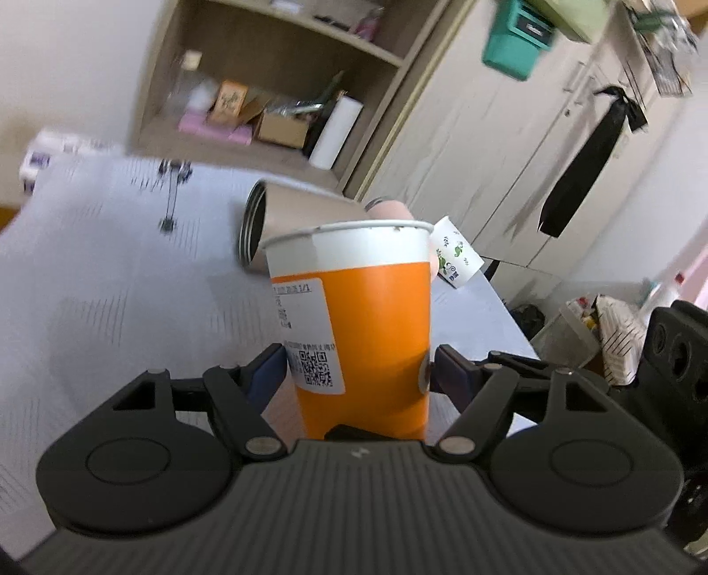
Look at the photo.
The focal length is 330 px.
Is pixel x=117, y=278 more remote from the camera than pixel x=594, y=271? Format: JSON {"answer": false}
Quick check: how far is the pale grey patterned tablecloth @ x=111, y=288 from pixel x=253, y=309, in inches? Roughly is fine. Format: JSON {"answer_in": 4}
How far does the pale grey patterned tablecloth @ x=111, y=288 lie from the point of view of this shot, in inches? Roughly is fine. Format: JSON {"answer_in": 7}
What distance separates pixel x=500, y=294 from the camera, in inches? Roughly is fine. Format: JSON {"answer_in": 47}
Which is closer: pixel x=253, y=309, pixel x=259, y=388? Format: JSON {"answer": "pixel x=259, y=388"}
For the log: distance between pixel x=430, y=101 and pixel x=259, y=388, in inches? Roughly is fine. Format: JSON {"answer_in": 25}
